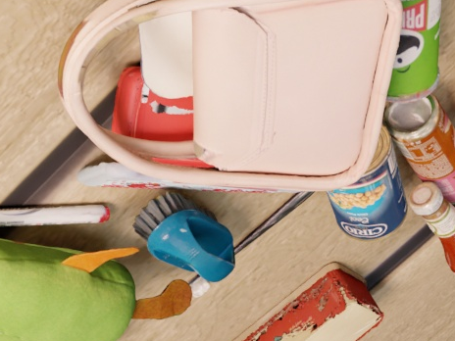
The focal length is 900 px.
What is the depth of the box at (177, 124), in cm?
77.3
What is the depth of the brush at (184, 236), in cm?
80.8
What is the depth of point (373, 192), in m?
0.84
